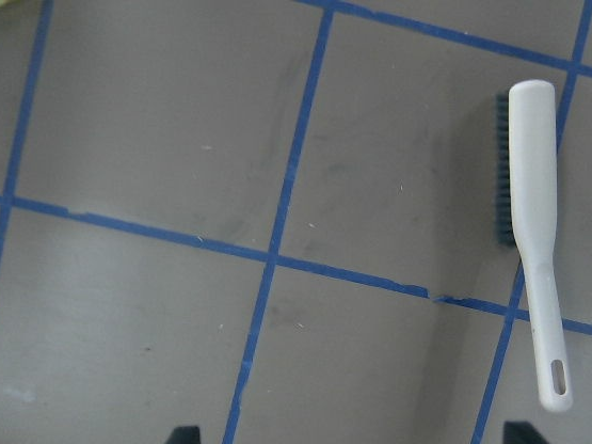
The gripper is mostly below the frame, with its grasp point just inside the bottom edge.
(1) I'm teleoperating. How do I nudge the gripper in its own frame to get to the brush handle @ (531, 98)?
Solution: 0.169 meters right, then 0.163 meters up, then 0.272 meters forward
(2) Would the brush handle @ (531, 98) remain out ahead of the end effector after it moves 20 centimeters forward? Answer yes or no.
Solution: yes
